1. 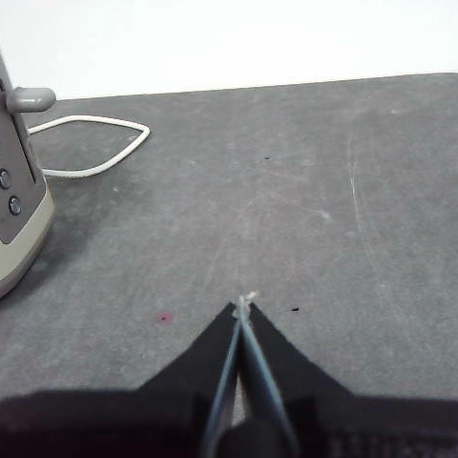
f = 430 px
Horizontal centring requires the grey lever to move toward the right.
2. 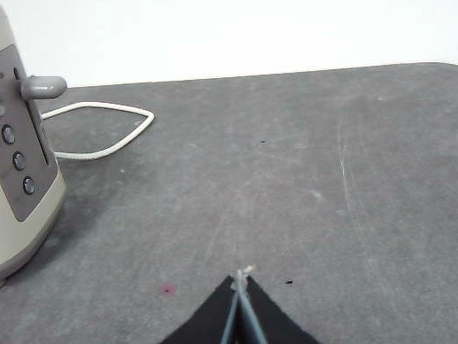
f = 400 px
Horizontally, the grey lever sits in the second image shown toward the left.
